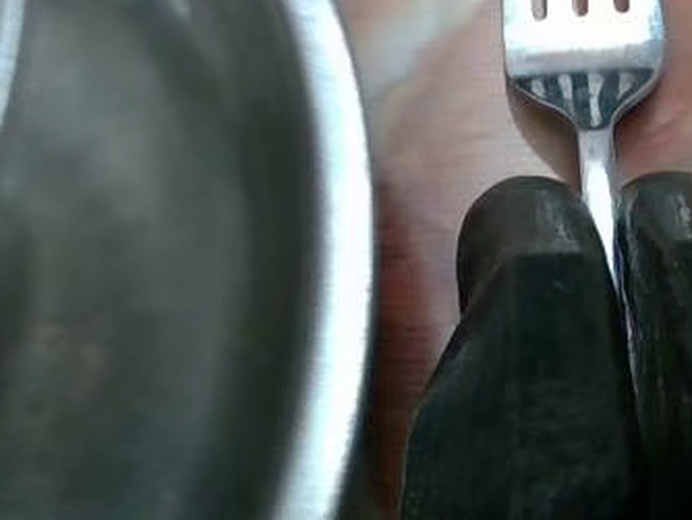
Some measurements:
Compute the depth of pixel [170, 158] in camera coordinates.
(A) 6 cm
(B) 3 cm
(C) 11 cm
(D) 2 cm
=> (C)
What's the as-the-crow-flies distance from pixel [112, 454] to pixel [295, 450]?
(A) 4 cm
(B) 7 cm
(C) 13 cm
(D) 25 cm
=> (A)
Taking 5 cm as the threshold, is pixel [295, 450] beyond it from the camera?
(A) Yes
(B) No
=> (A)
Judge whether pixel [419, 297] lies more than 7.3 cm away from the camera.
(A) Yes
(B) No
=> (A)
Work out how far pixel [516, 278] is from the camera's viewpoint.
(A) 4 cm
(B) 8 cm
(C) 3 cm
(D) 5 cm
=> (B)
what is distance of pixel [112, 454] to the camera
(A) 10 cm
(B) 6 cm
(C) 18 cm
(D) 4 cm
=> (A)
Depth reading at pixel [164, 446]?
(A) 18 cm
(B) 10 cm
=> (B)
